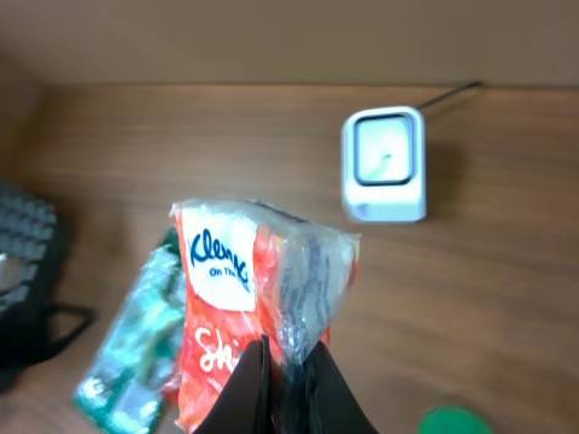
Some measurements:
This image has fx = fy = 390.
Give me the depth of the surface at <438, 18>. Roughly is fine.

44 cm

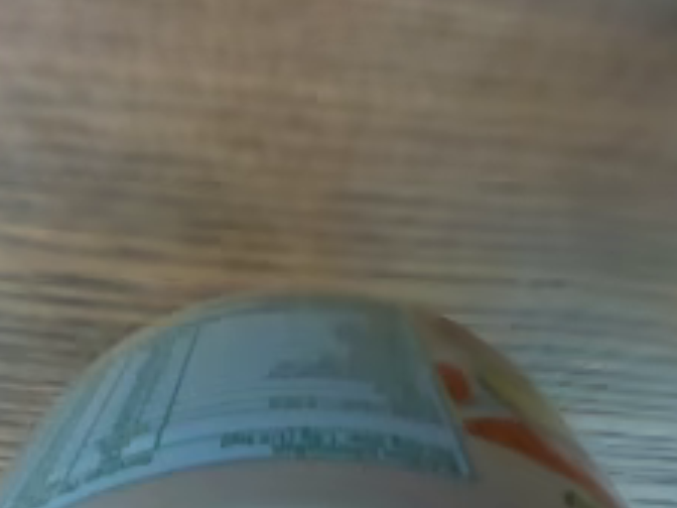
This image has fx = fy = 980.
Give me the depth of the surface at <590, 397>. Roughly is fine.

16 cm

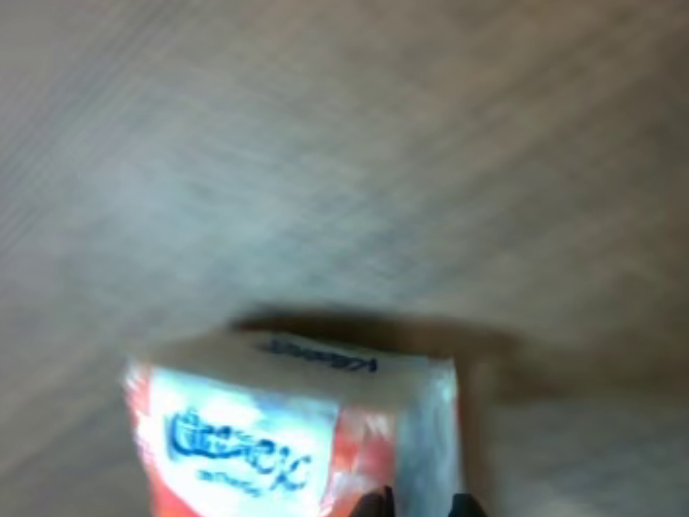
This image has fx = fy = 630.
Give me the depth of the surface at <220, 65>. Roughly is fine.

12 cm

